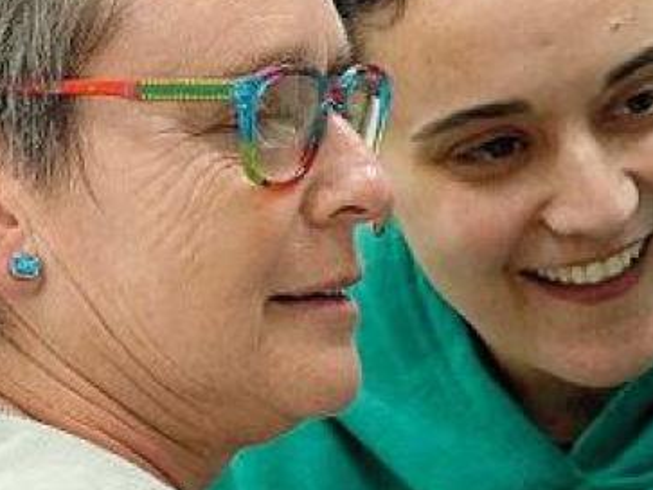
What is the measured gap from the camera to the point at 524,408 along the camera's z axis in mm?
1800

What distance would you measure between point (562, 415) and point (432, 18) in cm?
31

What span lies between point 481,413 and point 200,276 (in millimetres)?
534

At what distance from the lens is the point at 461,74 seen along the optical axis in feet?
5.45

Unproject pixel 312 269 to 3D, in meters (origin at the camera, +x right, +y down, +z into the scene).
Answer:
(-0.01, 0.01, 1.32)

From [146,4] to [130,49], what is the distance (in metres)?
0.02

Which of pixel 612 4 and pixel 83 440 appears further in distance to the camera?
pixel 612 4

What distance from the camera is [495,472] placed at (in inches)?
68.6

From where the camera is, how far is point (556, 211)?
168 cm

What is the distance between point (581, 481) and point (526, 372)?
0.29ft

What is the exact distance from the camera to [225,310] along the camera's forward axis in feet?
4.19

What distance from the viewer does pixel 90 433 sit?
1.27 meters

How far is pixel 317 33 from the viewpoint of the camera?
1.29 meters

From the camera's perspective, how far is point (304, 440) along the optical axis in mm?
1802

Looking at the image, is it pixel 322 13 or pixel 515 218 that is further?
pixel 515 218

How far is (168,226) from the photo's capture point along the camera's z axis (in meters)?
1.26

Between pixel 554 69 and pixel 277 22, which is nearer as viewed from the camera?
pixel 277 22

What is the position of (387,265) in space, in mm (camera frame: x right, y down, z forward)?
(42, 14, 1839)

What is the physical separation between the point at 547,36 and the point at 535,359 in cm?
23

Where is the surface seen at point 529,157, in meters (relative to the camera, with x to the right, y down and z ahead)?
(0.13, -0.06, 1.70)

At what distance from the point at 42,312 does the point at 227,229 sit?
9 centimetres
